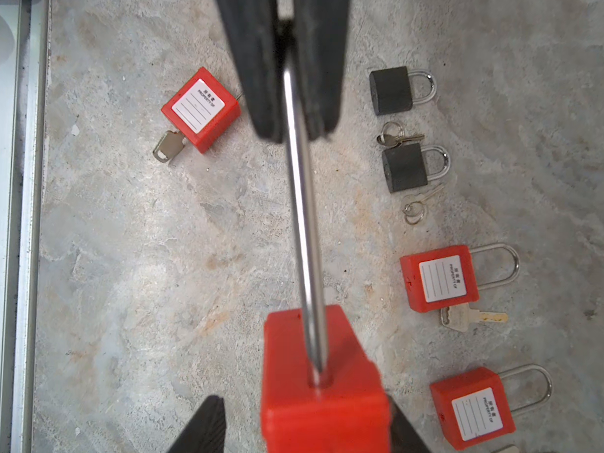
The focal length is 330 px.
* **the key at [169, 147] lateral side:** left
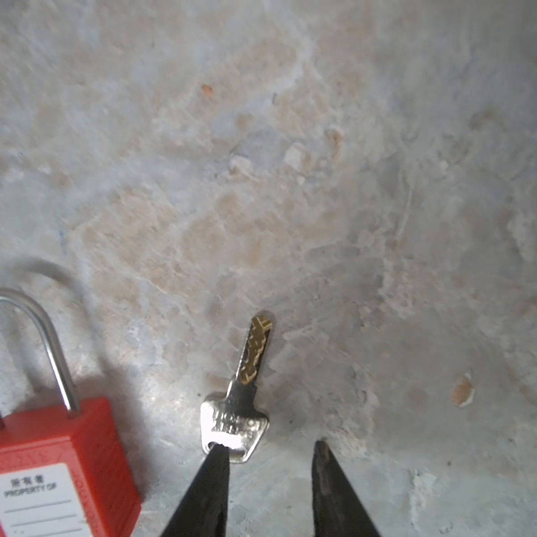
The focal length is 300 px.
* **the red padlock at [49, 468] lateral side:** left
